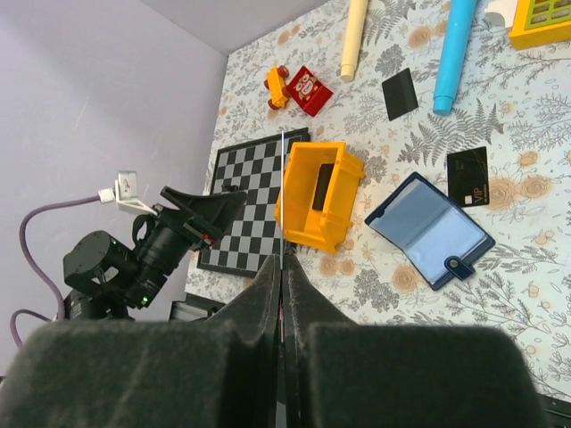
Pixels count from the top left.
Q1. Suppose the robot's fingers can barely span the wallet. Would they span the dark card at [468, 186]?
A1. yes

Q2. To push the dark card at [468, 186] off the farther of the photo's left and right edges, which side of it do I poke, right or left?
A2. right

